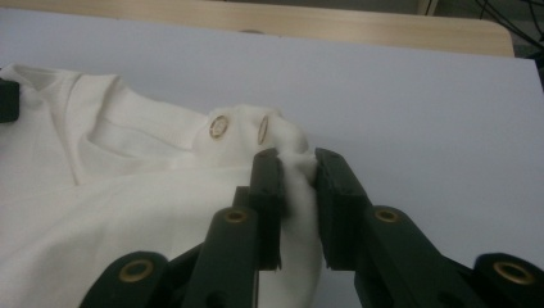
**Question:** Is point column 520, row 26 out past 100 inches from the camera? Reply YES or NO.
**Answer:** NO

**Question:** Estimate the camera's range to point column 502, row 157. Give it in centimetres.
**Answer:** 16.2 centimetres

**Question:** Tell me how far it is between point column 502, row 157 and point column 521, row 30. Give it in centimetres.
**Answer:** 160.2 centimetres

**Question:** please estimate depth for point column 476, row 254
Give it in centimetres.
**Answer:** 13.2 centimetres

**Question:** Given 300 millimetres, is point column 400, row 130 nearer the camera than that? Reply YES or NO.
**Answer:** YES

